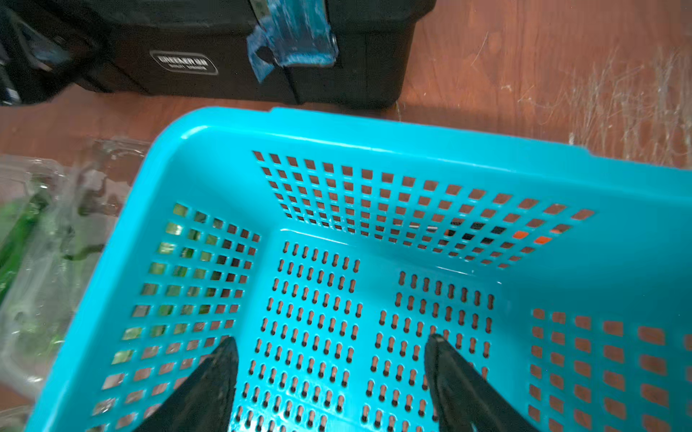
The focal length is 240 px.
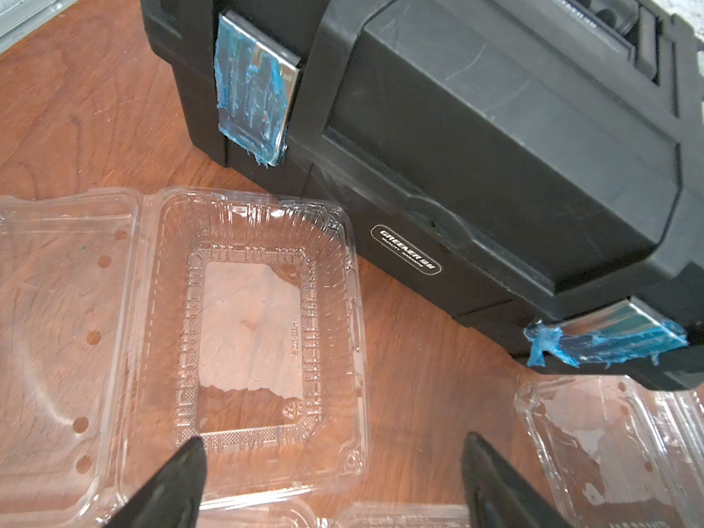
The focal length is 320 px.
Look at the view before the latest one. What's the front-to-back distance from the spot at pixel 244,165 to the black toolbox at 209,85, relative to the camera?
I'd say 3.9 inches.
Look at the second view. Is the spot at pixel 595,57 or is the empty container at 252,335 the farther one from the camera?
Farther: the empty container at 252,335
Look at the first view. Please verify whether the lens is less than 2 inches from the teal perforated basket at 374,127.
No
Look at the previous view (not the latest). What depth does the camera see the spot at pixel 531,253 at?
Roughly 5.5 inches from the viewpoint.
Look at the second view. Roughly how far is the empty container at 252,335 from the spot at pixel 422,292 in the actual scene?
approx 5.8 inches
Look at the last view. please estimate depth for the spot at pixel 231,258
About 9.8 inches from the camera.
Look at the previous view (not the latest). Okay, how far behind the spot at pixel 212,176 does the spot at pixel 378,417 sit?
The spot at pixel 378,417 is 0.9 inches farther back.
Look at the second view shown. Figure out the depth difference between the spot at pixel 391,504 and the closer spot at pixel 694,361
The gap is 1.7 inches.
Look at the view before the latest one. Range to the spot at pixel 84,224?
9.6 inches.
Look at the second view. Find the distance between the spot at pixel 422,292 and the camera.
Roughly 11.2 inches from the viewpoint.
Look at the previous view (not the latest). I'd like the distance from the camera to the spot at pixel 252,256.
Its depth is about 7.7 inches.
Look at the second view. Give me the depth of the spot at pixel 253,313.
That's 9.5 inches.
